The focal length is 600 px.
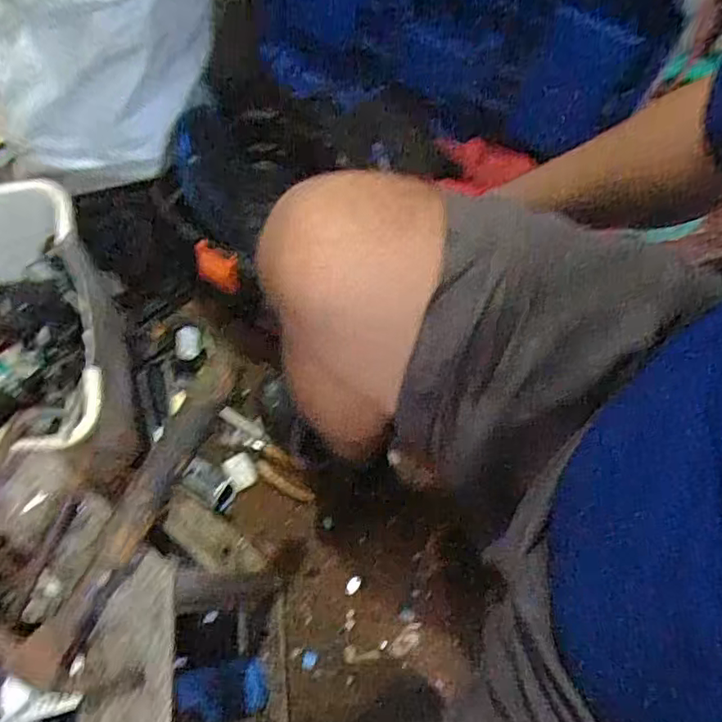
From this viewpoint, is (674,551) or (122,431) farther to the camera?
(122,431)

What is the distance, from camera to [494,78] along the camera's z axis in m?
0.754

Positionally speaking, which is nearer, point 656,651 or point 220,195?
point 656,651

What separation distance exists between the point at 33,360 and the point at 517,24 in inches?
28.02

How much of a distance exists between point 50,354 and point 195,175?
0.306 m

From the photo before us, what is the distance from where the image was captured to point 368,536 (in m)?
0.842

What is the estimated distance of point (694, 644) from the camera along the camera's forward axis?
37.5 centimetres

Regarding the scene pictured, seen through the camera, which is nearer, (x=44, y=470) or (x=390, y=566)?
(x=44, y=470)

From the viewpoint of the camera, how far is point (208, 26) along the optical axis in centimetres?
84.5

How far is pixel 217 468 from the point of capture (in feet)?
2.732

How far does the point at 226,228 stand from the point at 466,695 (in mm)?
704

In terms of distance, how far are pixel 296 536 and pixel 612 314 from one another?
0.563 metres

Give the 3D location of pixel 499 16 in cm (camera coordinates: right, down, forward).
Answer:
(14.5, -36.5, 72.6)

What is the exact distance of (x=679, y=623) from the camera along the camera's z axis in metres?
0.382

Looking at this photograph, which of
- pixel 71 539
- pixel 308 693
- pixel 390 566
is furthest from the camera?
pixel 390 566

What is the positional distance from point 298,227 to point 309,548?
21.67 inches

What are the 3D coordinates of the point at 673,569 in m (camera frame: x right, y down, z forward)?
(0.201, 0.138, 0.393)

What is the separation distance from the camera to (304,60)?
2.911 feet

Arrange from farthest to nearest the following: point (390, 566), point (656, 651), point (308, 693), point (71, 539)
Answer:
1. point (390, 566)
2. point (308, 693)
3. point (71, 539)
4. point (656, 651)

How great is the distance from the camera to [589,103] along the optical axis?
75.5 cm

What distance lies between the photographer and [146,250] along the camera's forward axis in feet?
2.815

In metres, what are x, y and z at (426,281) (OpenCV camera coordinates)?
(0.038, -0.046, 0.387)

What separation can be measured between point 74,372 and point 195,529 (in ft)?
0.863
